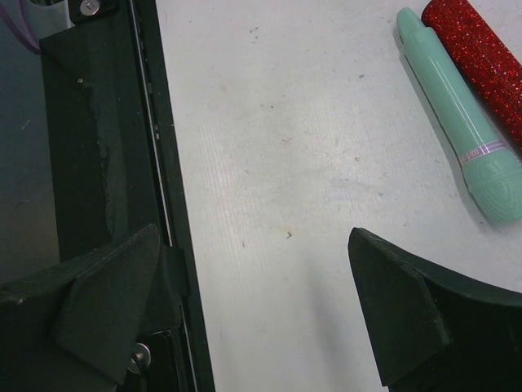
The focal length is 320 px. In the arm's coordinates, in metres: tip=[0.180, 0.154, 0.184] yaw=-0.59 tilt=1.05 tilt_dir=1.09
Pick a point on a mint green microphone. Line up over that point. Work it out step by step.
Mint green microphone: at (492, 169)
Going straight down, the gripper lands at: (288, 244)
Gap right in the image ≈ 0.180 m
Gap up in the image ≈ 0.063 m
Image right, in the arm's axes = (cos(yaw), sin(yaw)) = (cos(-0.59), sin(-0.59)) = (0.831, -0.556)
Image up, in the arm's axes = (-sin(yaw), cos(yaw)) = (0.556, 0.831)
Move = gap right × image right + gap up × image up = 0.180 × (0.831, -0.556) + 0.063 × (0.556, 0.831) = (0.185, -0.048) m
New position = tip + move = (0.180, 0.154) + (0.185, -0.048) = (0.365, 0.106) m
Length of the move = √(0.185² + (-0.048)²) = 0.191 m
Lined up to begin with (within 0.02 m)? 0.191 ≥ 0.02, so no
